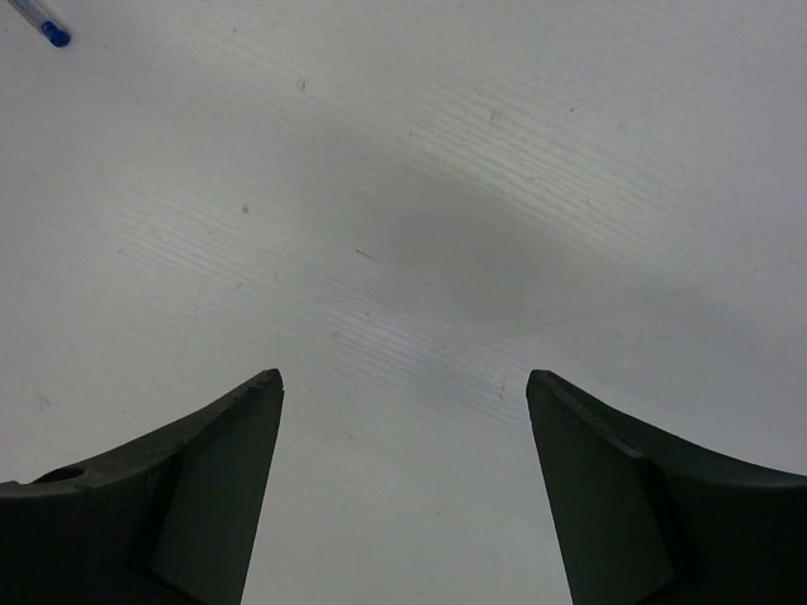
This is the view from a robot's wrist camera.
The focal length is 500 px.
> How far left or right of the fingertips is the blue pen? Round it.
For the blue pen: 16 cm left.
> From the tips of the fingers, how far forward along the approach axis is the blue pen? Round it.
16 cm along the approach axis.
